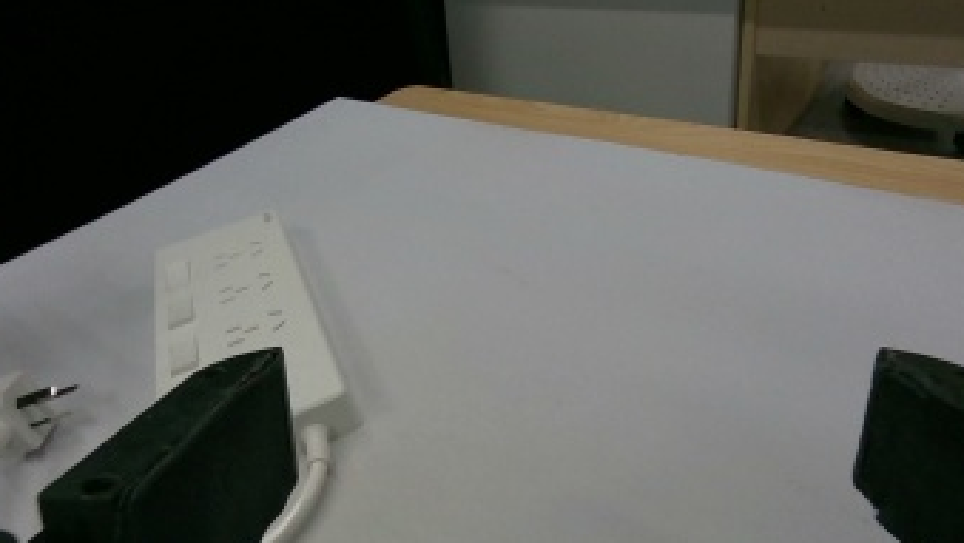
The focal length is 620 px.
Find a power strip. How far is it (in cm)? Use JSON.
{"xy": [234, 308], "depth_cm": 34.6}
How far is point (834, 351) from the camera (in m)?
0.285
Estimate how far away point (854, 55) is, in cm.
130.6
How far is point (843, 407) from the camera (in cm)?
26.0
